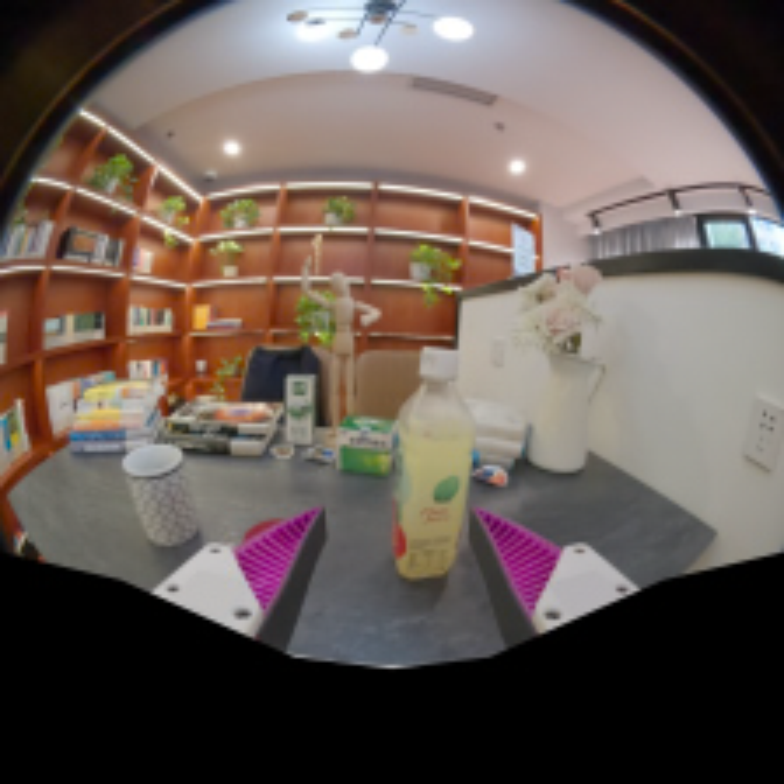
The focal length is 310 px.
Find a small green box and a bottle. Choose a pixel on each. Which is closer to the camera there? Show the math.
Small green box: at (365, 446), depth ≈ 48.4 cm
Bottle: at (432, 470), depth ≈ 23.4 cm
Depths: 23.4 < 48.4
Closer: bottle
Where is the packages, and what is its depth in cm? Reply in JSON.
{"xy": [218, 425], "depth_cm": 52.1}
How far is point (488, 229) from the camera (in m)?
2.528
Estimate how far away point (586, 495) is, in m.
0.429
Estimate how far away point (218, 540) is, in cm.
28.4
